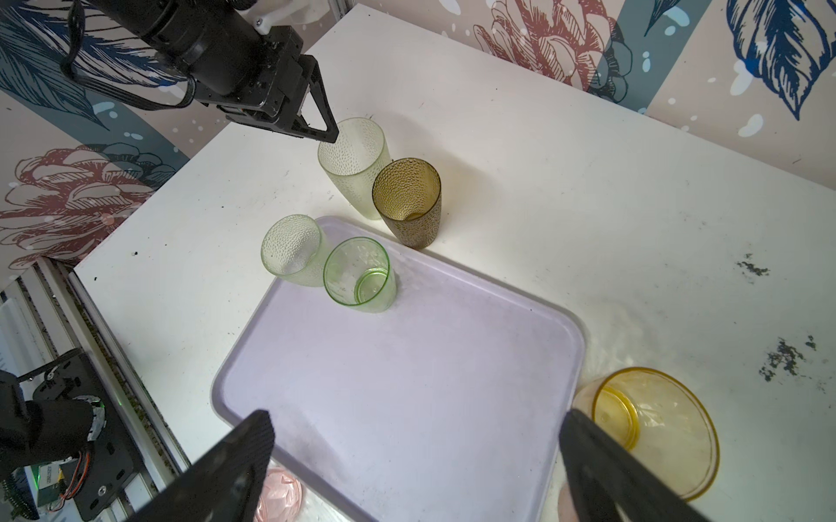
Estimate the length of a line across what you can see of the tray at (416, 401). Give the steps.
Actual span ≈ 38.7 cm
Opposite edges: (246, 326), (555, 457)
Span in the image = √((555 − 246)² + (457 − 326)²) = 336 px
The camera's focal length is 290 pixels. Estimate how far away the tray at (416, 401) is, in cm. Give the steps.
Depth = focal length × actual span ÷ span in the image = 290 × 38.7 ÷ 336 = 33.4 cm
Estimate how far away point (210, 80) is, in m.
0.22
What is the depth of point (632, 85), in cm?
42.0
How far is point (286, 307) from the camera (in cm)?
39.4
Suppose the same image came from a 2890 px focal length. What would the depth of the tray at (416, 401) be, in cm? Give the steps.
Depth = focal length × actual span ÷ span in the image = 2890 × 38.7 ÷ 336 = 332.9 cm
